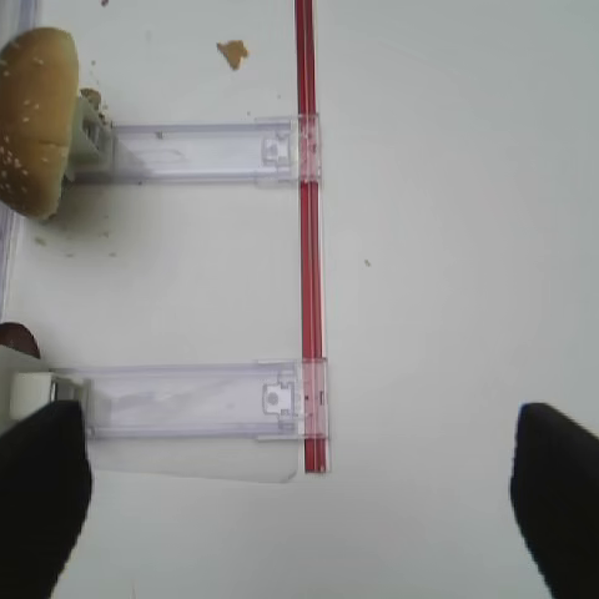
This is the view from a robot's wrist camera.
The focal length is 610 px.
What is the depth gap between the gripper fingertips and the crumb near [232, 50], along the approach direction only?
About 28.0 centimetres along the axis.
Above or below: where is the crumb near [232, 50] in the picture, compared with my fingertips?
In the picture, the crumb near [232, 50] is above the fingertips.
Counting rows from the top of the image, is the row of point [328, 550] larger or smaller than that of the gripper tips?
The row number is larger for point [328, 550].
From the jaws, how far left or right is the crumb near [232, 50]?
3.8 centimetres left, approximately.
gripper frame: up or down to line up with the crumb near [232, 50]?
The gripper should go up.
